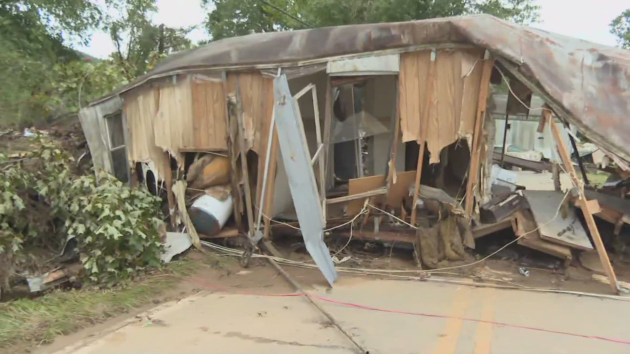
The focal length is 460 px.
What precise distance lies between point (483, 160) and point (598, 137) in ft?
4.26

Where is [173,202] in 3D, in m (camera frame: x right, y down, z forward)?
(-2.26, 0.41, 7.34)

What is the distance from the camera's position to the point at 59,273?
5945mm

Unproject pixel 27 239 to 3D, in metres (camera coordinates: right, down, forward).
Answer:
(-3.92, 0.85, 6.27)

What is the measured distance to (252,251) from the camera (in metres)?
6.71

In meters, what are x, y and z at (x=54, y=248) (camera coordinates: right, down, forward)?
(-3.70, 1.01, 6.55)

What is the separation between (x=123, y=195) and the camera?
20.3ft

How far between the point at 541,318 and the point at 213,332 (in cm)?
315

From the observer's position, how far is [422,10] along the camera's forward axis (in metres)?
16.0

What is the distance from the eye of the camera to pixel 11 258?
18.9 feet

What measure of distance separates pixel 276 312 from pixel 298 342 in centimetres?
78

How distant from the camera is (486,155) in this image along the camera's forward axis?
6023 mm

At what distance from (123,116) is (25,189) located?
6.81 ft

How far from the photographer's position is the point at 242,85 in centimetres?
673

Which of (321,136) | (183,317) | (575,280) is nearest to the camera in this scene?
(183,317)

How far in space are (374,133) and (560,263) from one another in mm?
3118

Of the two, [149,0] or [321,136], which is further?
[149,0]

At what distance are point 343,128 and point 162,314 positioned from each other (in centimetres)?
373

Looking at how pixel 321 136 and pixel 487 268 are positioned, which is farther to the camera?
pixel 321 136

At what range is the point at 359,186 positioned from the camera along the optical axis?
6641 mm

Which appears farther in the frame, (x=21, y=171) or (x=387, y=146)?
(x=387, y=146)

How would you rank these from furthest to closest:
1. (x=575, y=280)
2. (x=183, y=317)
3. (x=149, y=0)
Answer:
(x=149, y=0)
(x=575, y=280)
(x=183, y=317)

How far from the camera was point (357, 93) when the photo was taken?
24.4ft
